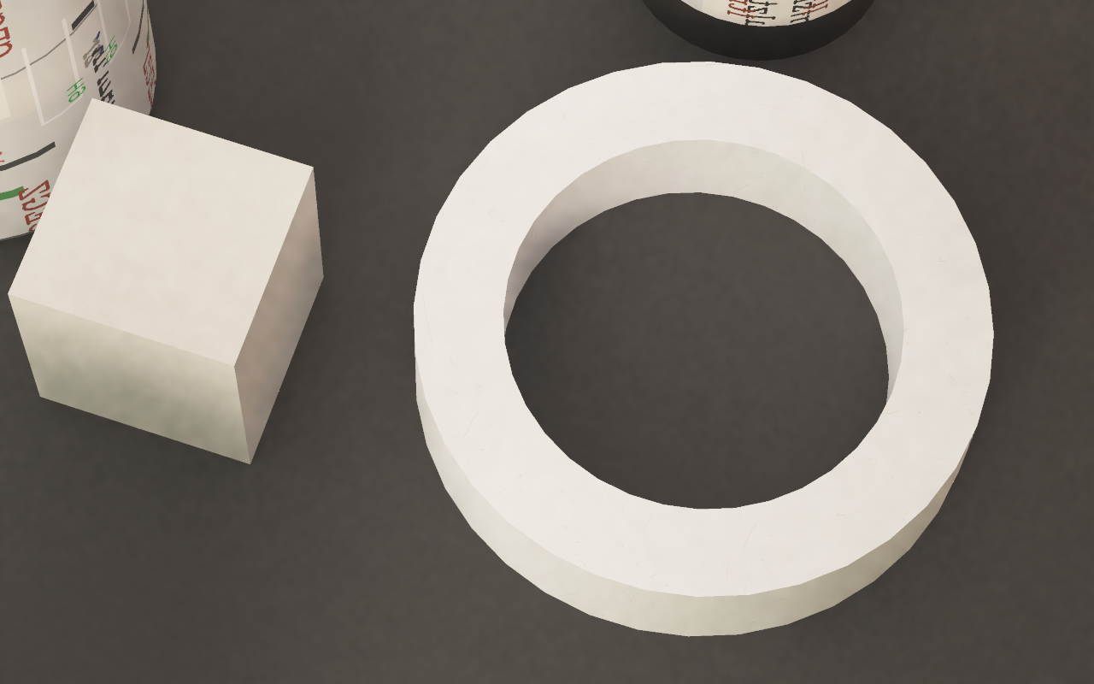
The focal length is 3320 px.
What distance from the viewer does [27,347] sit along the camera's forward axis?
24.46 inches

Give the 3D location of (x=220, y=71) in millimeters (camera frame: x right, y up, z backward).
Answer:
(-66, 55, -673)

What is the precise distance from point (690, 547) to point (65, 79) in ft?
0.470

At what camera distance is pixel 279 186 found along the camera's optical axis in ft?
1.995

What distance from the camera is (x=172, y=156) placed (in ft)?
2.001

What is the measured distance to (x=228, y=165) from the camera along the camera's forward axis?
60.9cm

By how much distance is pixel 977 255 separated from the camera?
0.635 metres

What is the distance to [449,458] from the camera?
2.038 feet

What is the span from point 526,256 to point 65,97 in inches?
3.72

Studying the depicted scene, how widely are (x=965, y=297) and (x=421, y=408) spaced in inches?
4.17

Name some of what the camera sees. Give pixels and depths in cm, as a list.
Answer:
- block (169, 280): 60.0 cm

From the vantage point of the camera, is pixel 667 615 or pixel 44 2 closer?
pixel 44 2

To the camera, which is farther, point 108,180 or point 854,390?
point 854,390

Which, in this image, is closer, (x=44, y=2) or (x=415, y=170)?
(x=44, y=2)

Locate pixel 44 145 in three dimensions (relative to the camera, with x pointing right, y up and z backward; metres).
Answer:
(-0.095, 0.037, -0.625)

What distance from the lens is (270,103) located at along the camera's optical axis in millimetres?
670

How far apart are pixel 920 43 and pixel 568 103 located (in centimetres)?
8.1

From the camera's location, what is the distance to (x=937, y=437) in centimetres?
62.1
